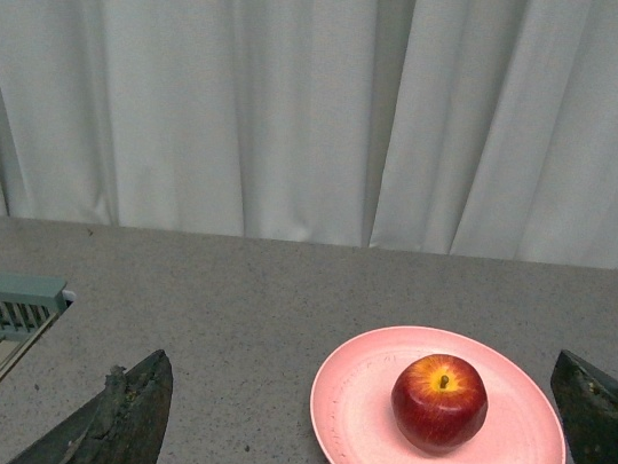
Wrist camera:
Please work out how wide the apple seen at (438, 394) is.
1) 8.1 cm
2) 4.7 cm
1
